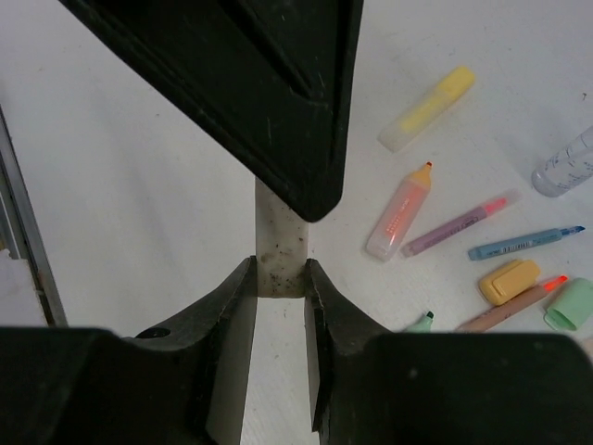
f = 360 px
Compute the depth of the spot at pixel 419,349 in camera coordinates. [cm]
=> 3.3 cm
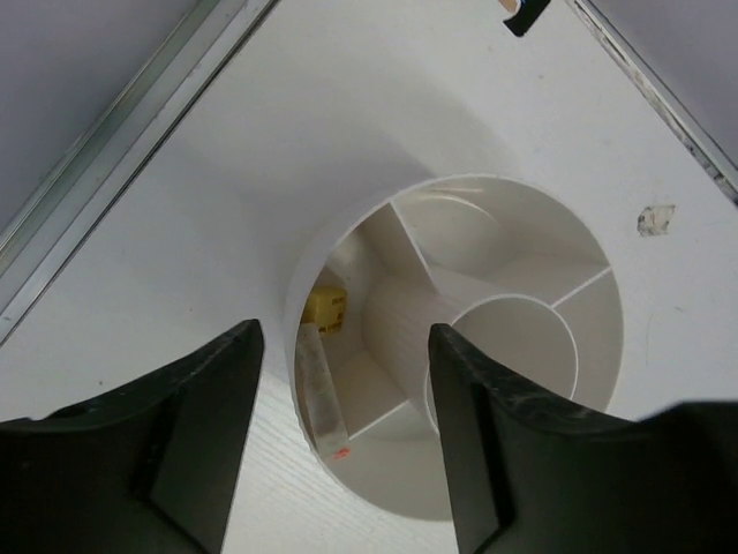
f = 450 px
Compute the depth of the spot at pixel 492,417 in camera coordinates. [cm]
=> 8.0 cm
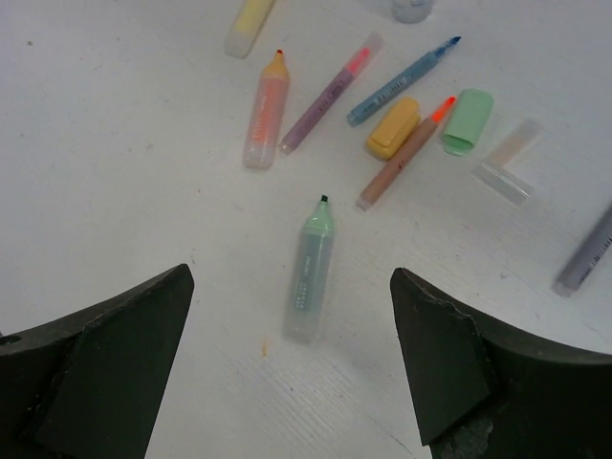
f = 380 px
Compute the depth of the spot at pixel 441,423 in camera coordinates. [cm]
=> 9.7 cm
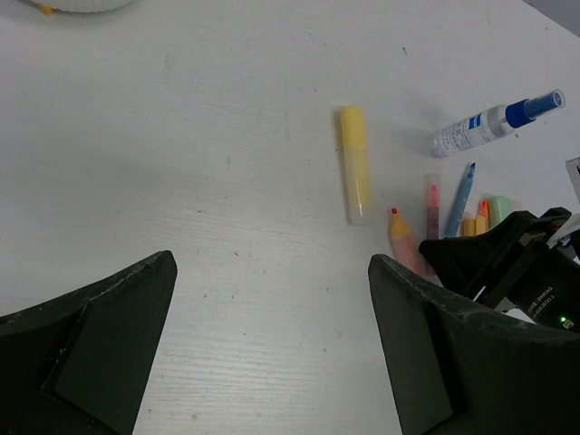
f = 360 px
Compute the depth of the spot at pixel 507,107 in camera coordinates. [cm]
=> 33.1 cm
